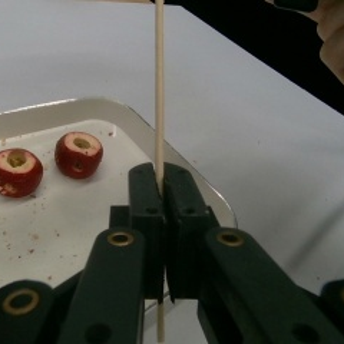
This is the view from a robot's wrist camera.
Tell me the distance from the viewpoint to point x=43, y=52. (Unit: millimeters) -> 296 millimeters
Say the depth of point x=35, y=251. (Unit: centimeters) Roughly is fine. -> 15 centimeters
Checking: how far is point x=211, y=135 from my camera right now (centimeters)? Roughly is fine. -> 30 centimeters
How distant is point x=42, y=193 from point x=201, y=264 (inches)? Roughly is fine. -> 5 inches
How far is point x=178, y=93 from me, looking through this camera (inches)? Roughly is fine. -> 13 inches
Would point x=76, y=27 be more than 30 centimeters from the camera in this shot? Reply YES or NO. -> YES
